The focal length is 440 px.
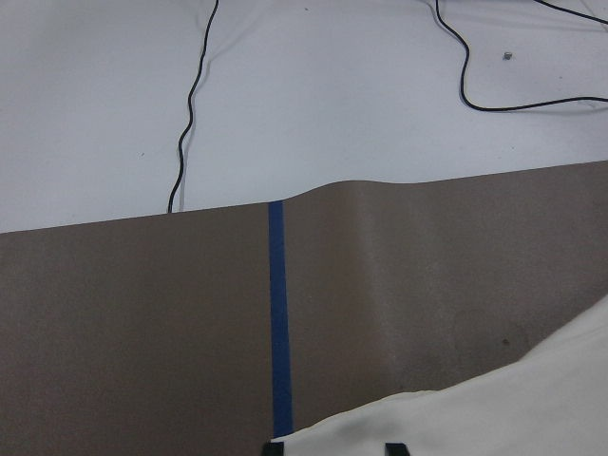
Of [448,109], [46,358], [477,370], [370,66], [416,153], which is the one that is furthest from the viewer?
[370,66]

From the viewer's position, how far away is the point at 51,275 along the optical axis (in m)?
0.296

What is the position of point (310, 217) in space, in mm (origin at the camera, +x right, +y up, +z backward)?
(4, 9, -297)

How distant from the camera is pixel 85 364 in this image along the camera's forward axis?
25.5 cm

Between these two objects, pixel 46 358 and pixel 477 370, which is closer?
pixel 477 370

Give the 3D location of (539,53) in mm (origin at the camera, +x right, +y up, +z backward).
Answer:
(286, 216, -537)

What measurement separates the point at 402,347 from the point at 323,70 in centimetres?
42.1

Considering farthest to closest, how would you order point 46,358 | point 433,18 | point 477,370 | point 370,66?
point 433,18 > point 370,66 > point 46,358 > point 477,370

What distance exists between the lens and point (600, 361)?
21.1 centimetres

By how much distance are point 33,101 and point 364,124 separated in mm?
446

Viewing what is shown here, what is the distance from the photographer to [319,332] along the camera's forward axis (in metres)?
0.250

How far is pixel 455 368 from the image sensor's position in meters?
0.230

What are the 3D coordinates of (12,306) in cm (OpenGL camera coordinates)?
(-18.9, -4.9, -28.4)

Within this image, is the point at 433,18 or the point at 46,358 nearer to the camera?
the point at 46,358

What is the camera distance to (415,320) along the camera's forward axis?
0.248m

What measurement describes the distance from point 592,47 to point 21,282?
0.643m

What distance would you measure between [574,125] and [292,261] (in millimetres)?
365

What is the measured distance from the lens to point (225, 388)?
0.238 metres

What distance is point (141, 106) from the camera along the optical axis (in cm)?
56.2

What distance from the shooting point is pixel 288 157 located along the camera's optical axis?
480 millimetres

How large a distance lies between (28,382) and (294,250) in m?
0.173

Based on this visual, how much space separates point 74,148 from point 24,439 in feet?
1.250

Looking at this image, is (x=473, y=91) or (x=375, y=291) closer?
(x=375, y=291)
